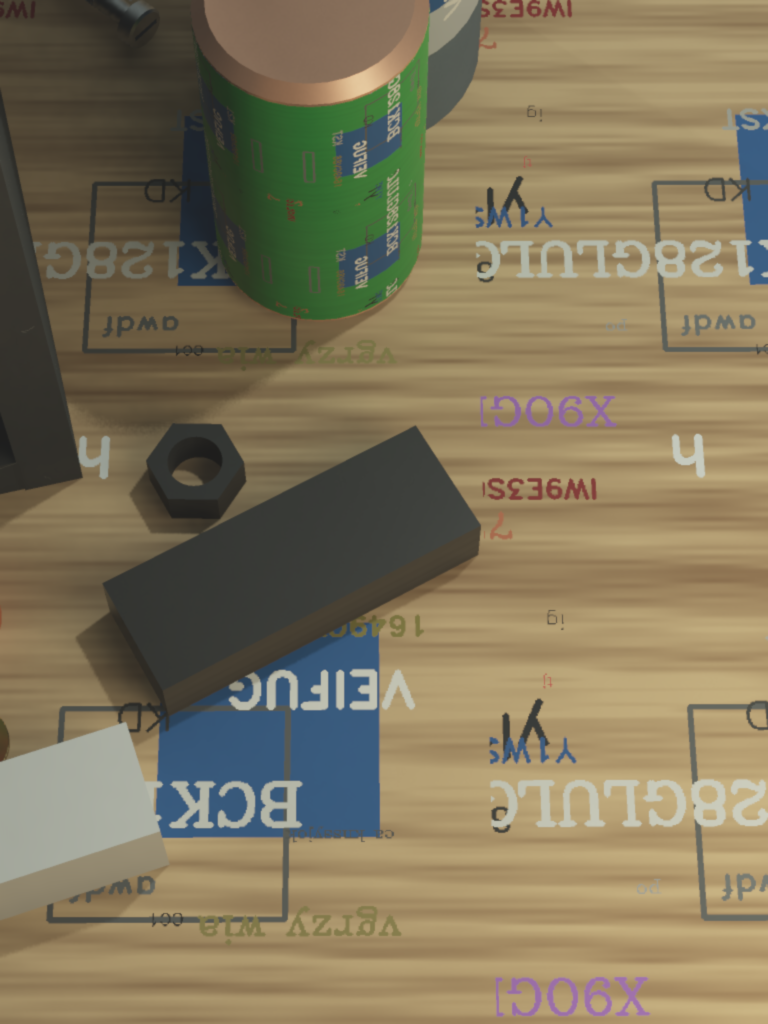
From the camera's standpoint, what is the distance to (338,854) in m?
0.635

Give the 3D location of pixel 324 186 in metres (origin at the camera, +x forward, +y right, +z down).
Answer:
(0.639, -0.017, -0.093)

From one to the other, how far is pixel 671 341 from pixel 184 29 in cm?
20.0

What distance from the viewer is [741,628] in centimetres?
66.5

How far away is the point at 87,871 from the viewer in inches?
24.19

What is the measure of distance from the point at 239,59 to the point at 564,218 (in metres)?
0.159

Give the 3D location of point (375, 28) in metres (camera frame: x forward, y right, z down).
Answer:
(0.610, -0.002, -0.132)

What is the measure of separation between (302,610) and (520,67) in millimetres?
220

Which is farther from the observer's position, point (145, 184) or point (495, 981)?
point (145, 184)

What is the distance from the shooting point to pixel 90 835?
0.605 m

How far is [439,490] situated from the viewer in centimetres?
66.2

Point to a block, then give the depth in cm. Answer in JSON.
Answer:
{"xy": [292, 569], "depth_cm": 65.0}

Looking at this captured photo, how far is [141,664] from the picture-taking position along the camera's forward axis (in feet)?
2.147

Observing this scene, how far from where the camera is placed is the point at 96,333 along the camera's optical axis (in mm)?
709

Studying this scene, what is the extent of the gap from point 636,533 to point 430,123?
0.528ft

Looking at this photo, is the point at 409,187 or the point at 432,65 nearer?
the point at 409,187

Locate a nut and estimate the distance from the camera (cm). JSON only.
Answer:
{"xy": [189, 447], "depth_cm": 68.3}

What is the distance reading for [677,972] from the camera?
2.035 ft

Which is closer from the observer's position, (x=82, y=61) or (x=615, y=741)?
(x=615, y=741)
